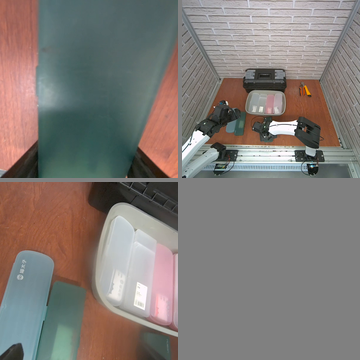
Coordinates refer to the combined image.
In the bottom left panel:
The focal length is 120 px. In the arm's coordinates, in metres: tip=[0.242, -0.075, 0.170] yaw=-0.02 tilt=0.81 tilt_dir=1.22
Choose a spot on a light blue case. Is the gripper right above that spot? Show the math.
Light blue case: pixel (25, 297)
Spot straight below the gripper: (56, 329)
Offset right in the image ~ -0.058 m
Offset up in the image ~ 0.052 m
Image right, in the arm's axes = (cos(yaw), sin(yaw)) = (cos(-0.02), sin(-0.02)) = (1.000, -0.020)
Image up, in the arm's axes = (-sin(yaw), cos(yaw)) = (0.020, 1.000)
Move = offset right * image right + offset up * image up = -0.058 * (1.000, -0.020) + 0.052 * (0.020, 1.000) = (-0.057, 0.053) m
Target = tip + move = (0.242, -0.075) + (-0.057, 0.053) = (0.185, -0.022) m
Distance to move = sqrt((-0.057)**2 + 0.053**2) = 0.078 m
Lined up (within 0.02 m)? 0.078 >= 0.02, so no
